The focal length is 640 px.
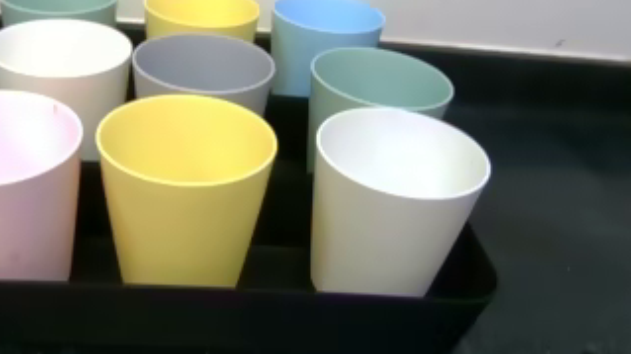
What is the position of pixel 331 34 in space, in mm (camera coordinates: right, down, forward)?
(8, -86, 393)

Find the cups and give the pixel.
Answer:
(184,184)

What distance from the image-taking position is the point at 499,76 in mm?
530

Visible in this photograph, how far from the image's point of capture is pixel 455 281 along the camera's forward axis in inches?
12.52

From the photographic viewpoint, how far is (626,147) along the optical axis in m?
0.531

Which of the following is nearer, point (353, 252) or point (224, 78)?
point (353, 252)

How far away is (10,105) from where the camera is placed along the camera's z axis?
26.1 centimetres

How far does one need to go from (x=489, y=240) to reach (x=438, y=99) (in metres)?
0.095

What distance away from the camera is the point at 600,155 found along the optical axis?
0.510 m

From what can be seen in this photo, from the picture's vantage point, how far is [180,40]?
0.349 meters

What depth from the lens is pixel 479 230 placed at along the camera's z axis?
0.398 metres

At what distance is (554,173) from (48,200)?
0.361 metres

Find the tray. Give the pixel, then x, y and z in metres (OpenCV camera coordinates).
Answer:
[184,311], at (-0.054, 0.055, 0.258)

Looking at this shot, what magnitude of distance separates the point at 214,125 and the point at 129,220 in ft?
0.215

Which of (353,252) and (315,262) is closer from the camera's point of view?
(353,252)

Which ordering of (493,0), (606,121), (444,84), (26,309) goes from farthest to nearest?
1. (606,121)
2. (493,0)
3. (444,84)
4. (26,309)

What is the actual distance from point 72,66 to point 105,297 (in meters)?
0.152

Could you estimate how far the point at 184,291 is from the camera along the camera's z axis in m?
0.250

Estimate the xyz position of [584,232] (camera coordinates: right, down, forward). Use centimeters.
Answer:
(16.3, 3.4, 41.7)
